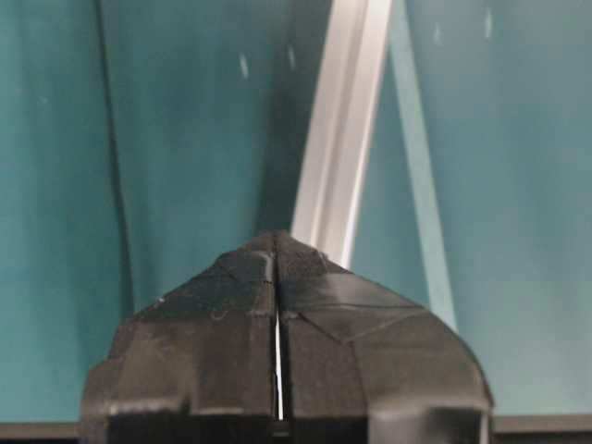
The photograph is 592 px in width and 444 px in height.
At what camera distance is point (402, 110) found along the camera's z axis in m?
0.338

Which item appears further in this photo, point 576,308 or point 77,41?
point 77,41

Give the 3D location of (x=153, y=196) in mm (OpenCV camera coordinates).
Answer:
(-80, -13, 357)

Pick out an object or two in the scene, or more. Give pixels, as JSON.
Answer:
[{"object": "rail", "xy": [341, 129]}]

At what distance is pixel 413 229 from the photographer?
33.3 centimetres

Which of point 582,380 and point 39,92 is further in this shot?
point 39,92

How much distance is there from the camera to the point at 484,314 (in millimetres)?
324

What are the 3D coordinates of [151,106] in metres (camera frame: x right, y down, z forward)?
(-0.082, -0.069, 0.362)

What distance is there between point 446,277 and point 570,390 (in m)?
0.088

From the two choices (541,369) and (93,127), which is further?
(93,127)

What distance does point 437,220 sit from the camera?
13.05 inches

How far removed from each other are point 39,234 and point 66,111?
0.079 meters

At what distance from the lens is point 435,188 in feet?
1.091

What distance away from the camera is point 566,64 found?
32.6 cm

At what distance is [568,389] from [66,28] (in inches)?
14.38

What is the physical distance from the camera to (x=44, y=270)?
0.363 m

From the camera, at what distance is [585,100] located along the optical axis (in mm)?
323

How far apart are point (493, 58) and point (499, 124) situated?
0.038 m
